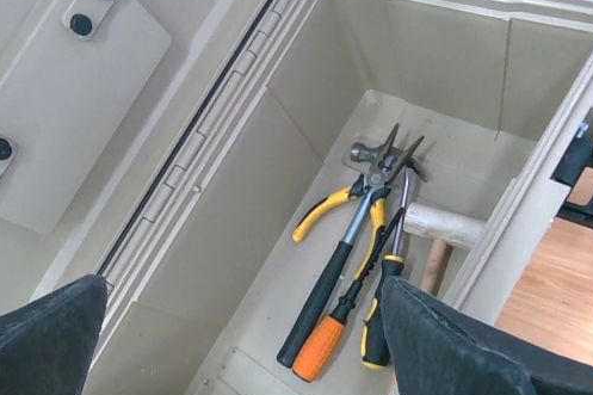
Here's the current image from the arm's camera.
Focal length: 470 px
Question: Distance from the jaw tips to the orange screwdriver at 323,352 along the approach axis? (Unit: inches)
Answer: 4.3

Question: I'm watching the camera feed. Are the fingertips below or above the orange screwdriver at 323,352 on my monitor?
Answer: above

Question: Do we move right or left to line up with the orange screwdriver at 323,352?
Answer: right

